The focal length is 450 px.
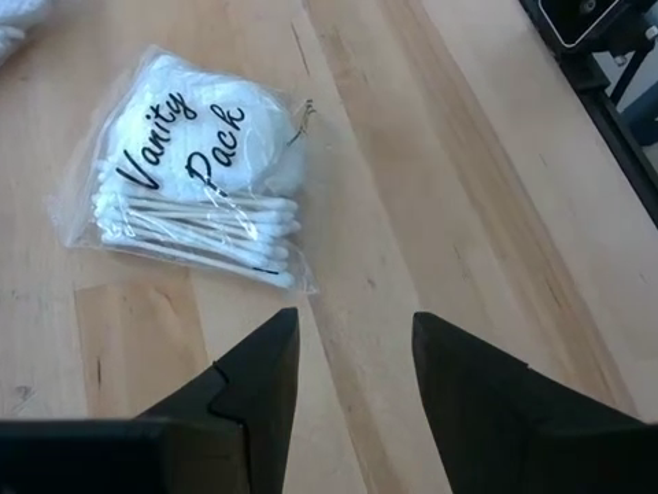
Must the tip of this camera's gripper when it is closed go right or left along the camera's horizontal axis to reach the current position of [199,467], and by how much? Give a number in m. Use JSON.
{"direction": "left", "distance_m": 0.020}

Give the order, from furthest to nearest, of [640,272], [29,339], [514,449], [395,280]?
1. [640,272]
2. [395,280]
3. [29,339]
4. [514,449]

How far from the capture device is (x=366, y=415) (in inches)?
6.59

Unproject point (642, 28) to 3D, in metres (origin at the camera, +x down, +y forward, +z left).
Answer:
(-0.114, 0.235, -0.163)

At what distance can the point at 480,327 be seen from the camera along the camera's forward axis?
19.1cm

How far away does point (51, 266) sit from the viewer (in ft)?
0.545

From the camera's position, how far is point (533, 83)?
0.257 meters

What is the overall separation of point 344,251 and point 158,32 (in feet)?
0.481

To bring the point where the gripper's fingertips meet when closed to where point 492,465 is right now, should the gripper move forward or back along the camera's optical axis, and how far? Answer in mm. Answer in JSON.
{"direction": "back", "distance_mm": 41}

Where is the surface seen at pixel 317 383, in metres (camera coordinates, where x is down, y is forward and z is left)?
(0.052, 0.168, 0.005)

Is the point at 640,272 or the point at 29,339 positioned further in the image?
the point at 640,272

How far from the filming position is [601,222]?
0.741ft

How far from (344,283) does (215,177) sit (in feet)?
0.221

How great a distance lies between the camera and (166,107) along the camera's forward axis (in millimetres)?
174

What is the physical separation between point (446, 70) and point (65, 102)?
19.4 centimetres

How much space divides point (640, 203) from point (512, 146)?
74mm

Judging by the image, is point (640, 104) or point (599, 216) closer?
point (599, 216)

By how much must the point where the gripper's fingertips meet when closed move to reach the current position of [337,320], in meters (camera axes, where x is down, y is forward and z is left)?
(0.010, 0.070, 0.004)

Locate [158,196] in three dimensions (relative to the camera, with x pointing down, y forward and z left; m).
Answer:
(-0.019, 0.166, 0.065)

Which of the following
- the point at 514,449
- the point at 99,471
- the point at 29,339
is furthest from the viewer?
the point at 29,339

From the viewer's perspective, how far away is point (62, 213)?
0.574ft

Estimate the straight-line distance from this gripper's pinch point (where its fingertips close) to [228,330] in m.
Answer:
0.077

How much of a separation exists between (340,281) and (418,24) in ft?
0.551

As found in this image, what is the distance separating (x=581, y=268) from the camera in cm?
21.3

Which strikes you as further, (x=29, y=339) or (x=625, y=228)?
(x=625, y=228)

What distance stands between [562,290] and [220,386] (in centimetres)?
18.6

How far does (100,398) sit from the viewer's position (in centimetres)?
15.2
